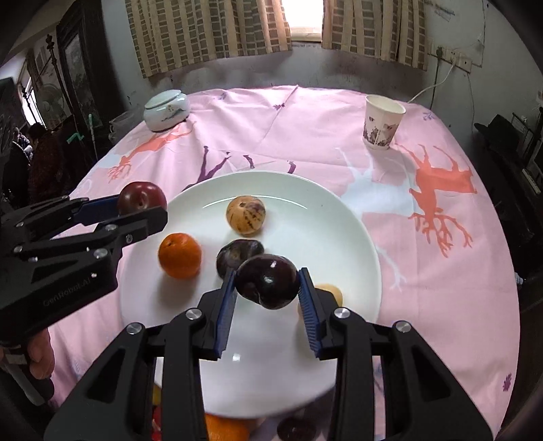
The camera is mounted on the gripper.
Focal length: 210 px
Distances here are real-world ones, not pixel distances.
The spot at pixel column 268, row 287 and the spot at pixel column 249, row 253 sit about 92 mm from each other.
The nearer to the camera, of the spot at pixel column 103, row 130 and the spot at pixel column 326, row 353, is the spot at pixel column 326, row 353.
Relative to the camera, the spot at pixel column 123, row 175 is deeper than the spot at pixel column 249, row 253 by 170 mm.
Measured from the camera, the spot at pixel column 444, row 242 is 190 mm away.
